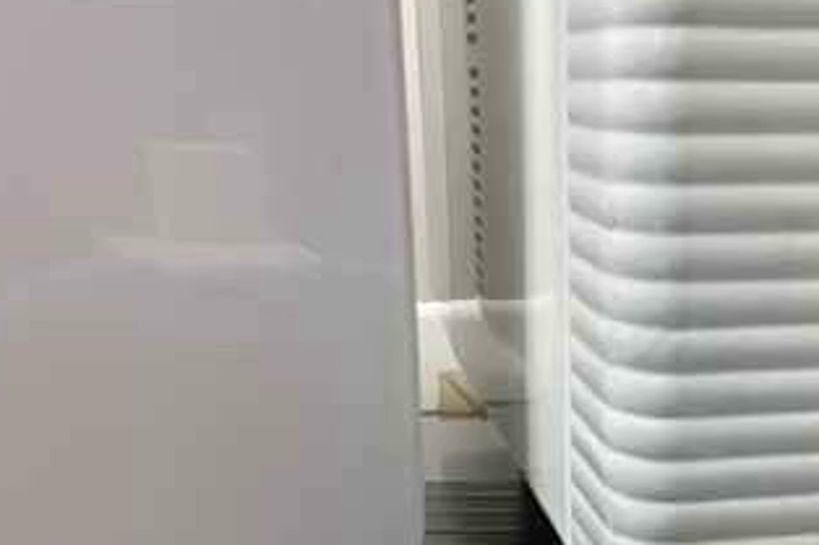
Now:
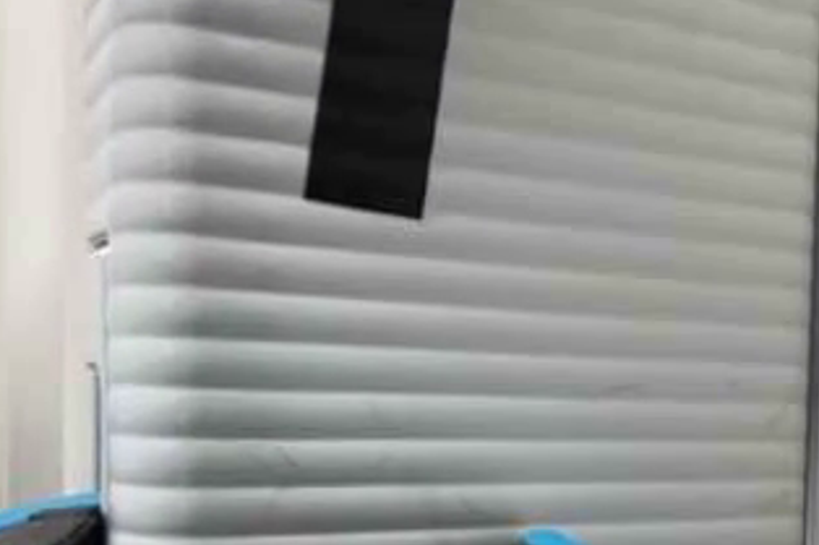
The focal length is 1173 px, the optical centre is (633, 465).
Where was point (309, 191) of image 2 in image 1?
out of view
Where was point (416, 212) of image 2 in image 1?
out of view
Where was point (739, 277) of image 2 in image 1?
out of view
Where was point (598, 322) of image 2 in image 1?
out of view
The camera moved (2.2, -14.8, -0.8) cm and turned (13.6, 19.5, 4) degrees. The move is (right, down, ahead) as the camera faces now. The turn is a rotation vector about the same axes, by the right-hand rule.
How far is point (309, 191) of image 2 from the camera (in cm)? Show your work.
Same point in image 1: out of view, so can't triangulate
Depth ≈ 16.4 cm
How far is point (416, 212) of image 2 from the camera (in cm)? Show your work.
Same point in image 1: out of view, so can't triangulate
Depth ≈ 17.1 cm
